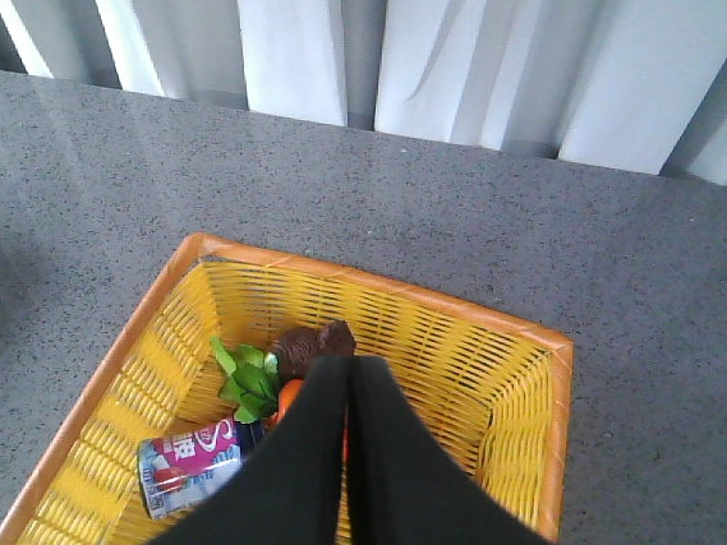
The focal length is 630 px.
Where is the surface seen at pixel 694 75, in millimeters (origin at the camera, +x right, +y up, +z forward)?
(264, 157, 508)

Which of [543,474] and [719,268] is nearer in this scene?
[543,474]

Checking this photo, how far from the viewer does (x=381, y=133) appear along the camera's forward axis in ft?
2.028

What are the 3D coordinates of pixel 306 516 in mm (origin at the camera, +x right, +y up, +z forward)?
(-6, -25, 67)

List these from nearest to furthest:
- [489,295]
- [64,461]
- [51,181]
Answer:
1. [64,461]
2. [489,295]
3. [51,181]

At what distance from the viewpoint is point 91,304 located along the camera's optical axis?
0.501 metres

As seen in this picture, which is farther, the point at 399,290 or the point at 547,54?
the point at 547,54

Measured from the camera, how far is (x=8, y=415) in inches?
17.66

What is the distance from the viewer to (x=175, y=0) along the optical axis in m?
0.568

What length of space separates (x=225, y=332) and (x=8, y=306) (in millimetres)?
177

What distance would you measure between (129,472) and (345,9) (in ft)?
1.305

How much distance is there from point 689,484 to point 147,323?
0.388 metres

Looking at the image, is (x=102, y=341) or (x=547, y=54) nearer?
(x=102, y=341)

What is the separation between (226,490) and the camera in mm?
73

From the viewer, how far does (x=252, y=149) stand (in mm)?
600

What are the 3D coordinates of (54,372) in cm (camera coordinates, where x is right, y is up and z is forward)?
(-23.0, -7.4, 46.8)

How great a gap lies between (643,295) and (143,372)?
0.398 metres

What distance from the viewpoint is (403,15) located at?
1.666 feet

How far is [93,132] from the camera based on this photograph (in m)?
0.600

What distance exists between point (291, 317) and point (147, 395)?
114 mm

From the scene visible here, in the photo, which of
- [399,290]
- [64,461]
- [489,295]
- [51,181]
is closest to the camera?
[64,461]

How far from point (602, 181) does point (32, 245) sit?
513 mm

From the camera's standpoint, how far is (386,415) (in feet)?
0.298
